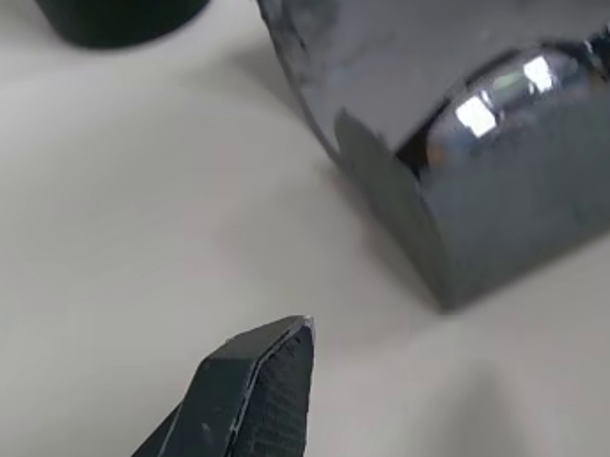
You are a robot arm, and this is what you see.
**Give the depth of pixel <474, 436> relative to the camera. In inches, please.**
5.0

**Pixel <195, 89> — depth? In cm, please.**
21.3

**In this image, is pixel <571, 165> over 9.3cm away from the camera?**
yes

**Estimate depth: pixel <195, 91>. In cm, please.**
21.2

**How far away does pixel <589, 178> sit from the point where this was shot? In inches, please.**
5.9

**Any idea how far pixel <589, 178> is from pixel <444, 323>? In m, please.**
0.047

